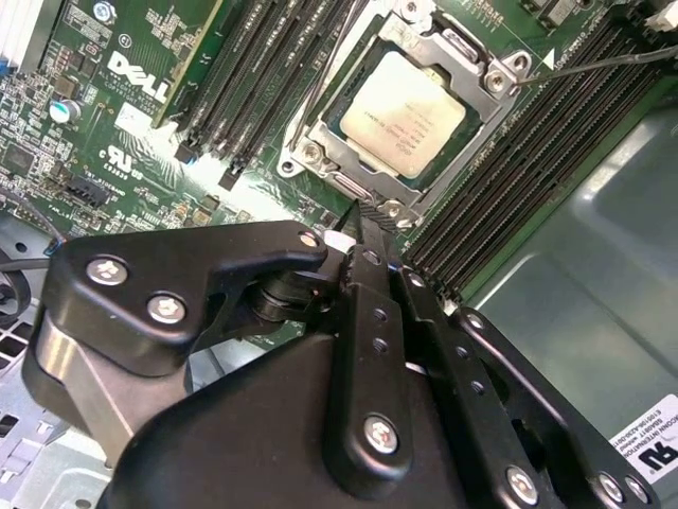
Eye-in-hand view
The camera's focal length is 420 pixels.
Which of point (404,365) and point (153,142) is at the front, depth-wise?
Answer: Point (404,365)
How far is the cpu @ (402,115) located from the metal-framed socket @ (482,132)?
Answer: Approximately 3.9 centimetres
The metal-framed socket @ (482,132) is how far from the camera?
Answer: Approximately 18.9 centimetres
